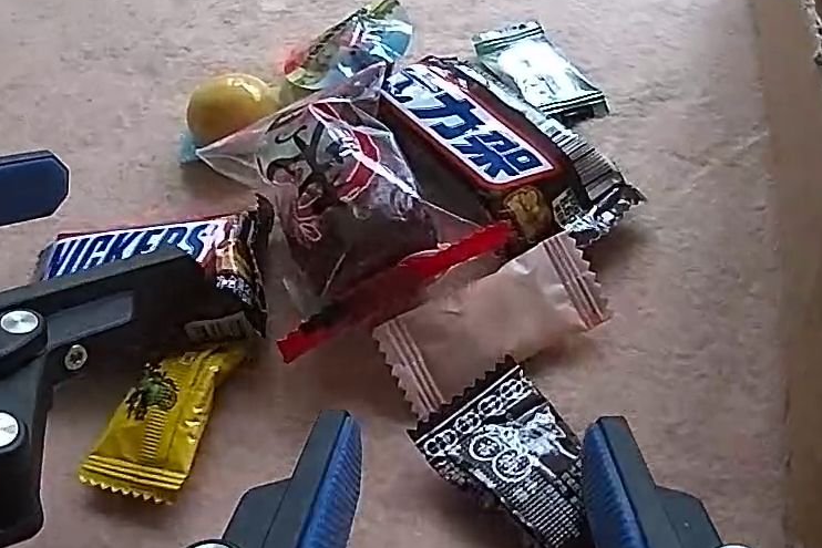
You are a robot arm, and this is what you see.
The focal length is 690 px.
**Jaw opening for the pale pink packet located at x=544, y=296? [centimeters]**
1.8cm

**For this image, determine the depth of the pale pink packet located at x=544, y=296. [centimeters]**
14.8cm

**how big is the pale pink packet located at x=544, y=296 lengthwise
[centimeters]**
4.9cm

